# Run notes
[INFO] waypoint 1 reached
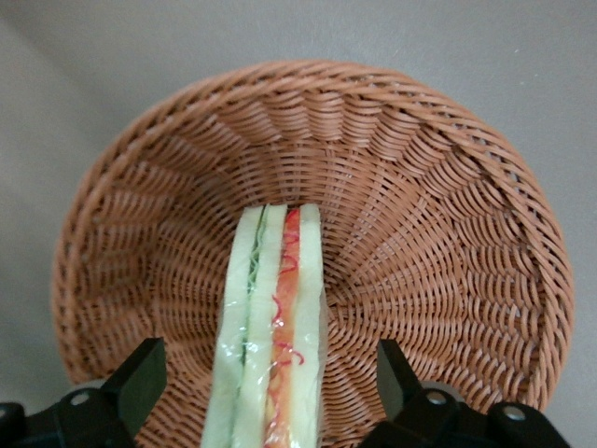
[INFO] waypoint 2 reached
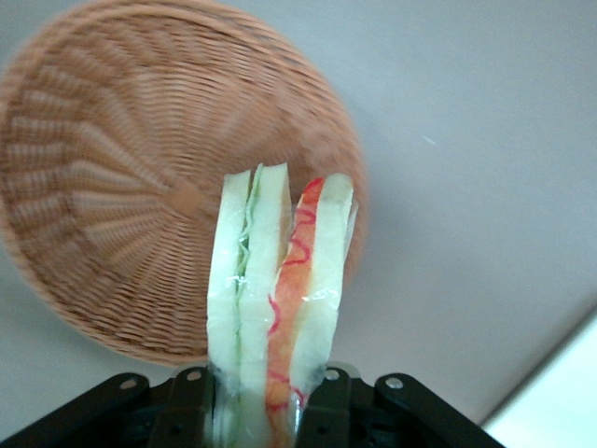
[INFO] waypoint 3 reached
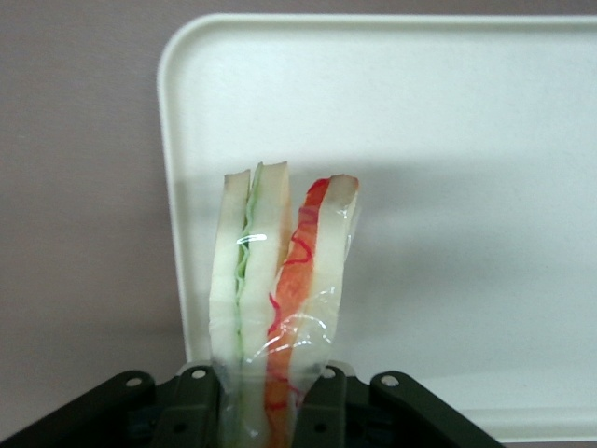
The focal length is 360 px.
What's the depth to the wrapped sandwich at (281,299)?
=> 12.0 centimetres.
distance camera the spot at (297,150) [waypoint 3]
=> 20.2 centimetres.
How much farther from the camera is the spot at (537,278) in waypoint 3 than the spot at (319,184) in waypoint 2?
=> 8.7 centimetres.
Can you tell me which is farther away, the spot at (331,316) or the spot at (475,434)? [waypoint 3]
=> The spot at (331,316).
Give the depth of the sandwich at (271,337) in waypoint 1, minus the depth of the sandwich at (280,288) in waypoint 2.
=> 5.6 centimetres.
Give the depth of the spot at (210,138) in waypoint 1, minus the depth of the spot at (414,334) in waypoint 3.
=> -3.7 centimetres.
